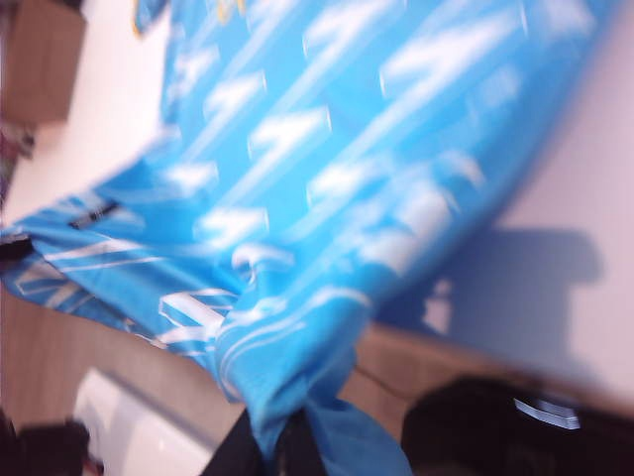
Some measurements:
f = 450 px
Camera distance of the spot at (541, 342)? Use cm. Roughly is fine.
approximately 21 centimetres
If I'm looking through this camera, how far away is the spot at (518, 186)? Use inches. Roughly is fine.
approximately 9 inches
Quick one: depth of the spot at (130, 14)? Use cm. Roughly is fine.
approximately 62 centimetres
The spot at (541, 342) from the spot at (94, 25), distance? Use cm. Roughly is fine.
approximately 80 centimetres
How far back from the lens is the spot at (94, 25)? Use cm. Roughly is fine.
approximately 73 centimetres
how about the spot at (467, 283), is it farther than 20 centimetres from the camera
yes
